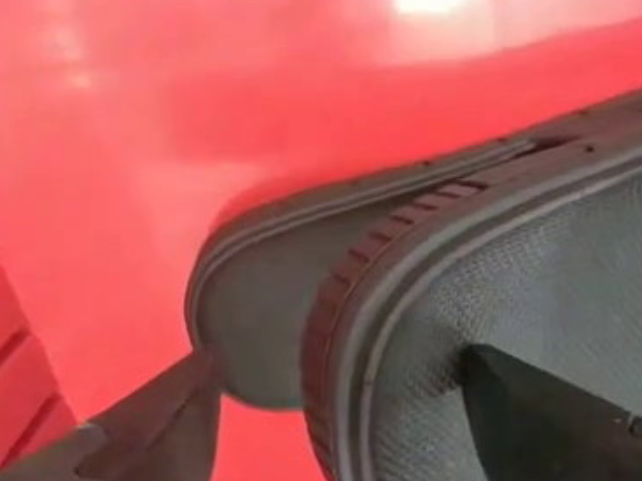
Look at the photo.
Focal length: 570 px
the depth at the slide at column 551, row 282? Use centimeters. 12.3 centimeters.
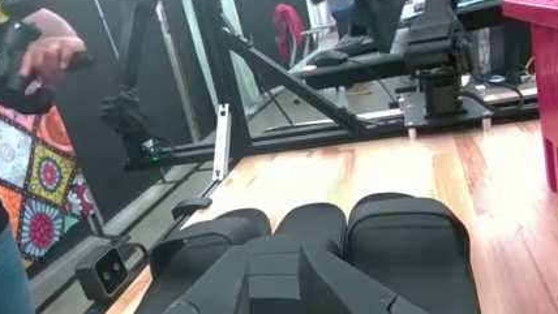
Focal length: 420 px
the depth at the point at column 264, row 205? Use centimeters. 59.5 centimeters.
